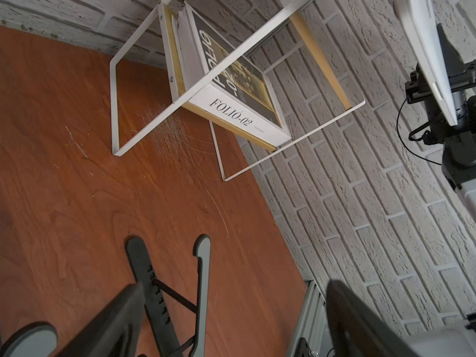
the dark stand @ x=155, y=287 forward separation from the jaw tips along the approach axis: 0.164 m
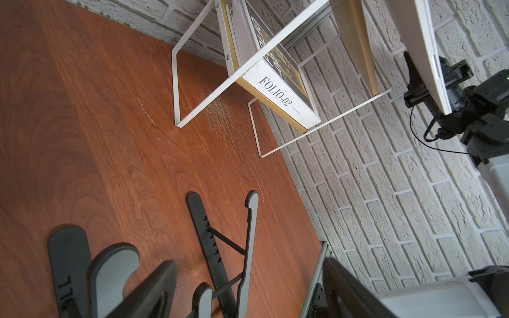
the stand @ x=200, y=297 forward separation from the jaw tips along the approach axis: 0.051 m
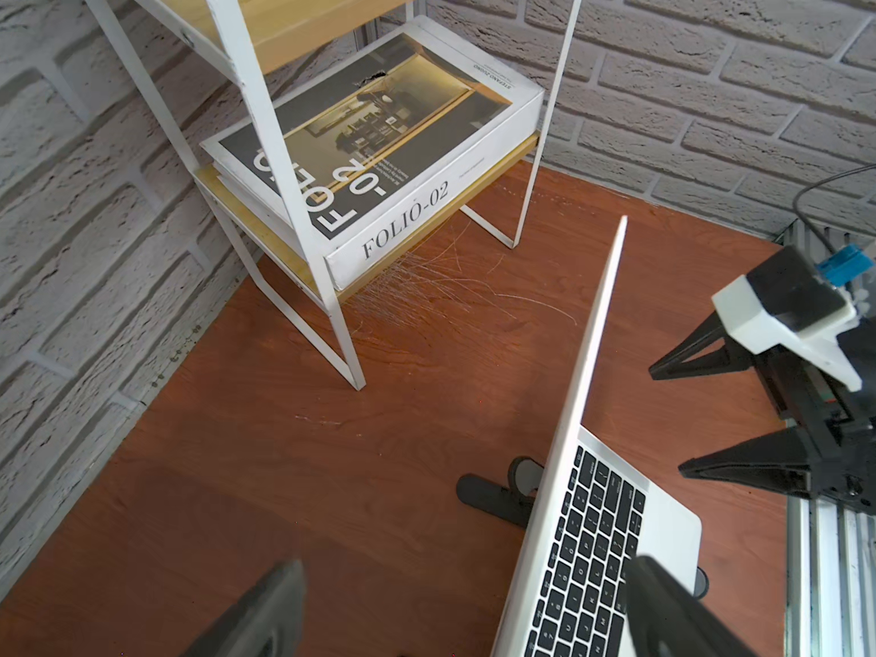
the laptop forward separation from the jaw tips along the approach axis: 0.174 m
